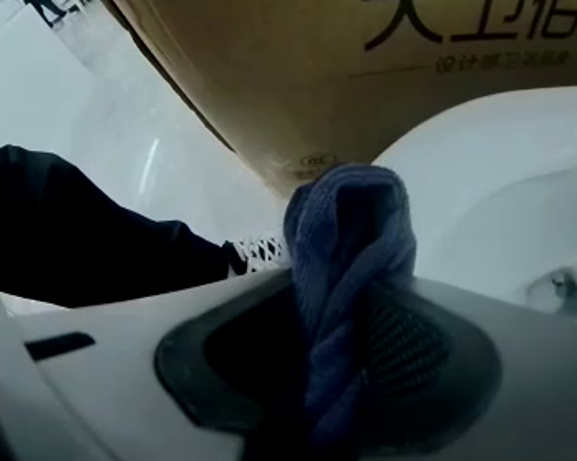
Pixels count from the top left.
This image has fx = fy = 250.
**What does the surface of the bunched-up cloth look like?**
It has a ribbed texture with fine raised lines.

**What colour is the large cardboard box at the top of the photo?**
The cardboard box is brown.

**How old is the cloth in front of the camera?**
Can't tell from the photo.

**Estimate the distance between the camera and the dark blue cloth at (352, 221). Report lengths in millimetres. No need to be exact.**
101 millimeters

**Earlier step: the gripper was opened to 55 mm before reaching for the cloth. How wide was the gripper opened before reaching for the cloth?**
55 mm

